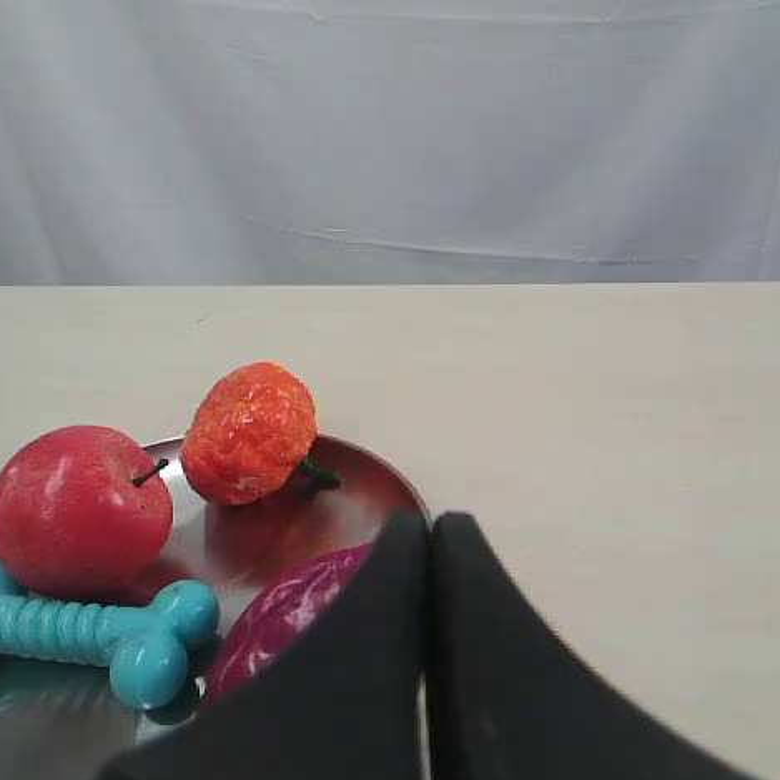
- With x counting up from the image's left edge, would assigning the red apple's x to the bumpy orange ball by mistake give an x that is too large or too small?
= too small
- If a cloth were dragged sideways across the view toward the left, which would be the final one it met, the red apple or the bumpy orange ball?
= the red apple
- If the robot must leave behind whichever item appears nearer the bottom of the photo, which of the dark purple oblong toy or the bumpy orange ball does it take?
= the bumpy orange ball
